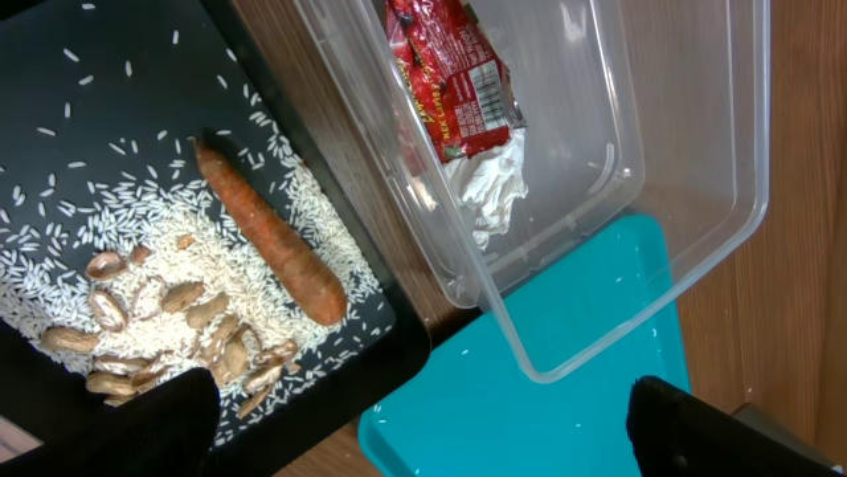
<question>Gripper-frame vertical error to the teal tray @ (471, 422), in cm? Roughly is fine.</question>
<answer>down 24 centimetres</answer>
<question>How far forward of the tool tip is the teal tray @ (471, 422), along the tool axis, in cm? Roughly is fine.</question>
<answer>20 centimetres</answer>
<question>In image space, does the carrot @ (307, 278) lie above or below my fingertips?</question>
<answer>above</answer>
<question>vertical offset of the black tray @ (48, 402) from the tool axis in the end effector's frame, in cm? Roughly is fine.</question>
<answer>down 11 centimetres</answer>
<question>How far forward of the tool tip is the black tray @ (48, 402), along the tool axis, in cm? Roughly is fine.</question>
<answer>9 centimetres</answer>
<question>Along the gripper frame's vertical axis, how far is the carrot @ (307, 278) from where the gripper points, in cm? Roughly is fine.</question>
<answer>down 6 centimetres</answer>
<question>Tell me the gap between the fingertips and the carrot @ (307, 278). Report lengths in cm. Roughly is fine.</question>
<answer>16 centimetres</answer>
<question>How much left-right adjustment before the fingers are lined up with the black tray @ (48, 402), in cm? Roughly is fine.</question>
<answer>left 20 centimetres</answer>
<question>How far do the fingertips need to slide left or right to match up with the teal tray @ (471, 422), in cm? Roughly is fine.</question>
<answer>right 4 centimetres</answer>
